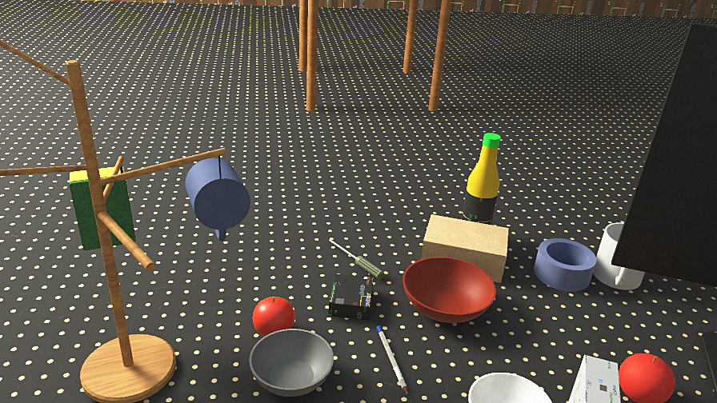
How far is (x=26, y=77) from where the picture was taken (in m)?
1.881

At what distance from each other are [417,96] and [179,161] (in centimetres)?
131.9

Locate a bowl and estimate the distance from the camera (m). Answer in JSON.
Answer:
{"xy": [291, 361], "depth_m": 0.884}

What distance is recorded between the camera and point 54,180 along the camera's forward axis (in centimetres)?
132.4

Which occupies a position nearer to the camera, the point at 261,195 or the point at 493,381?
the point at 493,381

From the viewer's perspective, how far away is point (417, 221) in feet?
4.133

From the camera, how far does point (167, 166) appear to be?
724 mm

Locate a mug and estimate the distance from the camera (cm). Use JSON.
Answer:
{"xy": [217, 195], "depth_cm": 77.2}

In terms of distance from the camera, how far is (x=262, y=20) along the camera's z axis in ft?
8.917

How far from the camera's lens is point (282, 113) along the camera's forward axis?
174.4cm

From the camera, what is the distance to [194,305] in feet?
3.235

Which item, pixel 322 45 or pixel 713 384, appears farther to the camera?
pixel 322 45

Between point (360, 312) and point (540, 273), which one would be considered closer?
point (360, 312)

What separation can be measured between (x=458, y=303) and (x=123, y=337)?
54.0 centimetres

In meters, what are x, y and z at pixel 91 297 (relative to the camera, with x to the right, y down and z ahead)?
(-0.446, 0.161, 0.988)

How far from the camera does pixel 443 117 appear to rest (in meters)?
1.797

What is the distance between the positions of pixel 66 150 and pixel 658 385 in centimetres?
135.4

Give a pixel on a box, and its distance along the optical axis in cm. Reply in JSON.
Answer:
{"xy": [467, 243], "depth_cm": 108.7}

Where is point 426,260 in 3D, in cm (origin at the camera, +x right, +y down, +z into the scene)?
(12.1, 10.5, 105.5)

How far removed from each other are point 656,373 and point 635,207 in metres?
0.232
